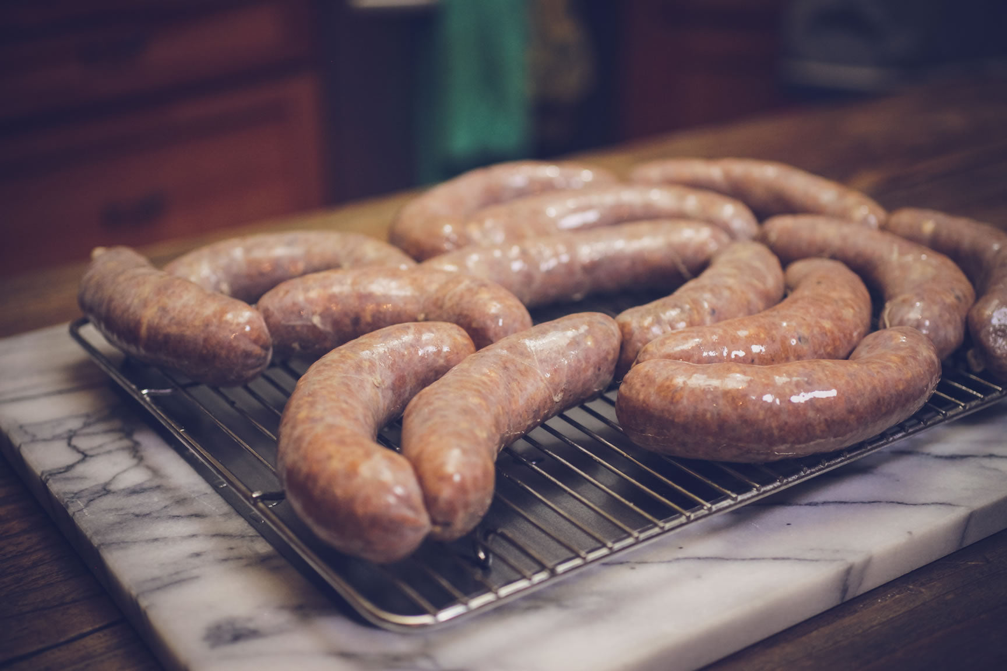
- For point x=471, y=396 and point x=273, y=388, which is farther from the camera?
- point x=273, y=388
- From where this photo was taken, how far away is the raw sausage link at x=778, y=399?
- 55 cm
- So how far away from us is point x=180, y=355 in this picture?
- 60 cm
- Point x=557, y=408 — depth?
- 58 cm
